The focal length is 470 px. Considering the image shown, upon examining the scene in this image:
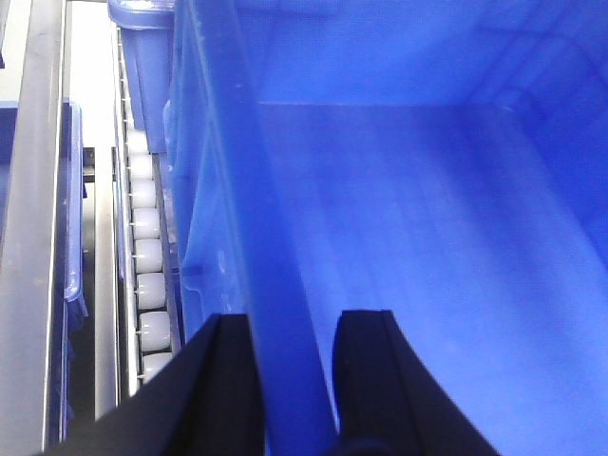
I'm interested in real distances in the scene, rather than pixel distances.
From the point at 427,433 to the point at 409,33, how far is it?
0.301 m

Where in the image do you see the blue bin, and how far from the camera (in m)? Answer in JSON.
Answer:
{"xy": [427, 237], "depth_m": 0.340}

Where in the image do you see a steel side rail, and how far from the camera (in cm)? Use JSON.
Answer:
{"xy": [33, 237], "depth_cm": 36.3}

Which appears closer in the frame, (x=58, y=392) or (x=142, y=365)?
(x=58, y=392)

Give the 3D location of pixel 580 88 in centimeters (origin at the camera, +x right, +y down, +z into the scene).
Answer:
(21.5, -8.8, 35.3)

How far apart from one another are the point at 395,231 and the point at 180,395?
275mm

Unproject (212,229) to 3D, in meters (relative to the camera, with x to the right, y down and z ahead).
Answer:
(-0.042, 0.012, 0.246)

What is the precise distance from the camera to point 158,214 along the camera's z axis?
448 millimetres

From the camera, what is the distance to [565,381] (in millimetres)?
304

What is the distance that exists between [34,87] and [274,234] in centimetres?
41.1

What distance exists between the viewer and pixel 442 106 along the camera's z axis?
40.3cm

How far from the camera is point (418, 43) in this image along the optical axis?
33.1 centimetres

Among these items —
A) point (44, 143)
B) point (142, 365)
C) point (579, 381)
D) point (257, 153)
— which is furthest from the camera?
point (44, 143)

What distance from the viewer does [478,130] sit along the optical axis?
0.400m

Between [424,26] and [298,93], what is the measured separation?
10.1 centimetres

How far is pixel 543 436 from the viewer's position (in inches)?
11.09

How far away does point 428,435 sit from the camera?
6.8 centimetres

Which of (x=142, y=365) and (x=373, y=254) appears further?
(x=142, y=365)

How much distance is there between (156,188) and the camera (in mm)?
460
